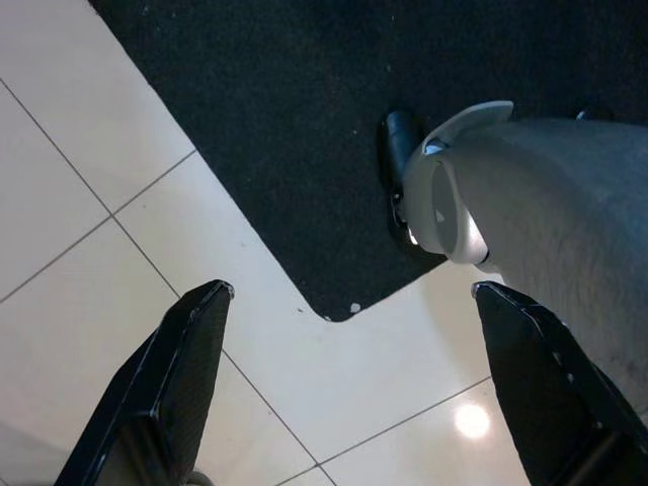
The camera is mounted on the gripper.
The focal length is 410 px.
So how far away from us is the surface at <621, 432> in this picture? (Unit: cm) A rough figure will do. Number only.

6

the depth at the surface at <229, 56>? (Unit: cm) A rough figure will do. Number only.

58

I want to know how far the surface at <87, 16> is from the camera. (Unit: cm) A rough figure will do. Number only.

58

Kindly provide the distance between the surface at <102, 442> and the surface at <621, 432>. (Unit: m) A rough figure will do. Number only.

0.08

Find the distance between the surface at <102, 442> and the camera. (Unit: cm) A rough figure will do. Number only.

6

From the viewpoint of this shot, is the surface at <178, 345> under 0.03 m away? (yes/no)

No.

